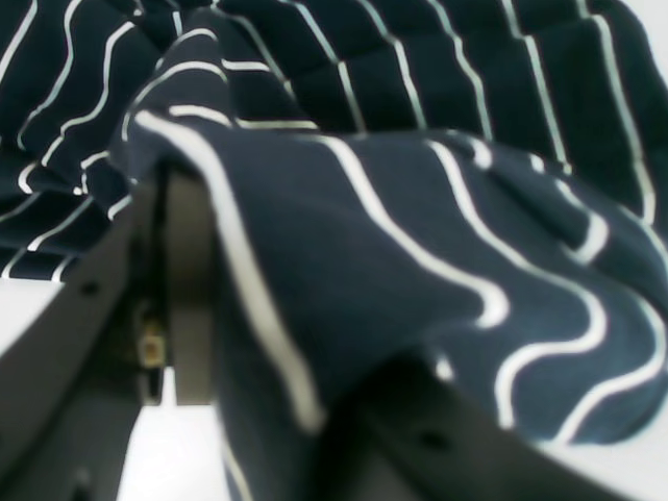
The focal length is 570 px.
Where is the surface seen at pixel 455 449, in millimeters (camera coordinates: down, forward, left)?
(21, 64, -12)

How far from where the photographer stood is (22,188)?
0.26 metres

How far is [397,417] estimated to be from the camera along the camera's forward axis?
0.07 meters

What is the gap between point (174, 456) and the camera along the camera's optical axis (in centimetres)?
27.6

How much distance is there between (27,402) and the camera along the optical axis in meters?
0.06

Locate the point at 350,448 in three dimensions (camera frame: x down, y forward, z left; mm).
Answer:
(24, 71, -2)

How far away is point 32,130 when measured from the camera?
250 millimetres

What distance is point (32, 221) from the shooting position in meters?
0.26

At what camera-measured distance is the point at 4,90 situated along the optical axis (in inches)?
9.73

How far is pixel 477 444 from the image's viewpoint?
0.07 metres

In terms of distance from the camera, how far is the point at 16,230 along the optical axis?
0.26 m

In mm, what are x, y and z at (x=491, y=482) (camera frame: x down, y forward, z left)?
(22, 60, -14)
